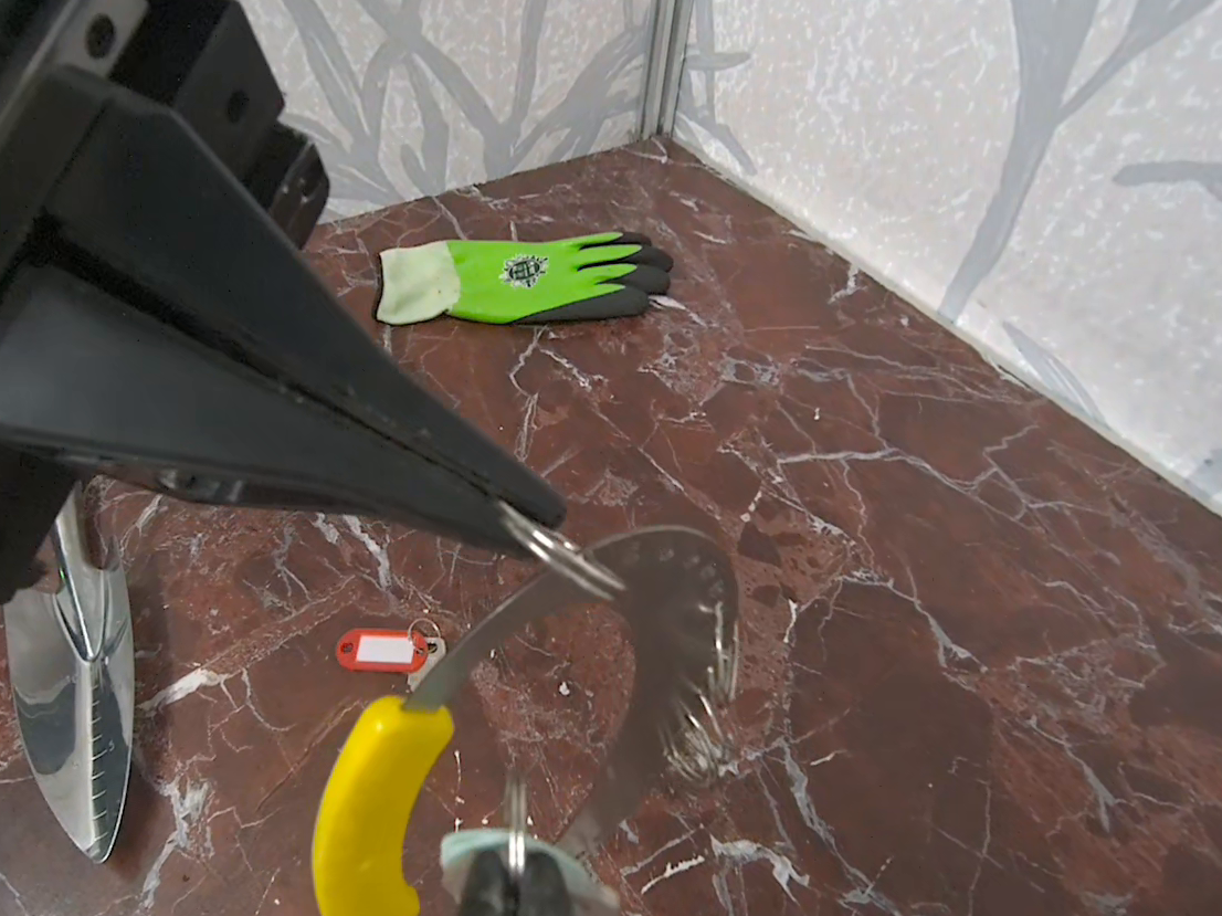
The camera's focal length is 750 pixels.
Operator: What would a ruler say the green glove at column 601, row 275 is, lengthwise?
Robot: About 232 mm
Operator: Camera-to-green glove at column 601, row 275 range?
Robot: About 598 mm
